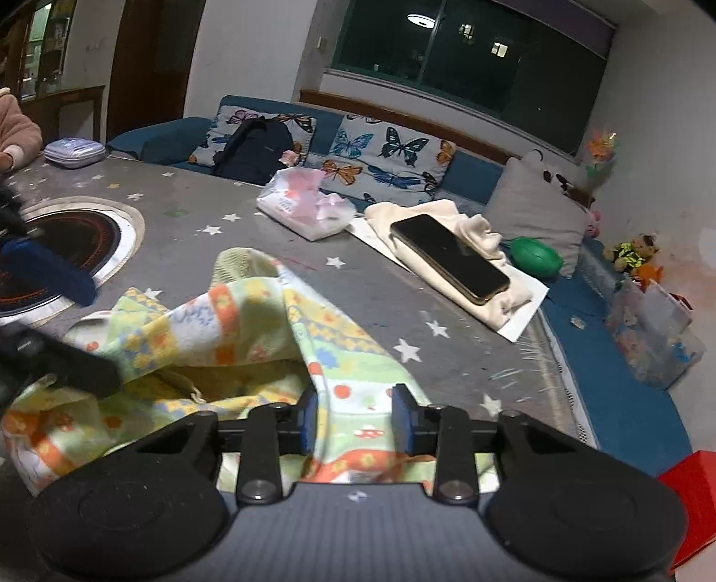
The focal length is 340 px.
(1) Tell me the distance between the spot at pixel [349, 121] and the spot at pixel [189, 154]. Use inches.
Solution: about 34.1 in
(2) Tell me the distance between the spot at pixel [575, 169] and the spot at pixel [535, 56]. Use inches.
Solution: about 37.1 in
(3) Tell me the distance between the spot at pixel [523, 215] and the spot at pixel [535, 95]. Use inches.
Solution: about 51.8 in
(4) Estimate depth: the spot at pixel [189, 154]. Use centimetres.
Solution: about 153.5 cm
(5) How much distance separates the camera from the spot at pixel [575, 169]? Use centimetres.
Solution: about 208.1 cm
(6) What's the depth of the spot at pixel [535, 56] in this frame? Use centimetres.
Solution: about 183.9 cm
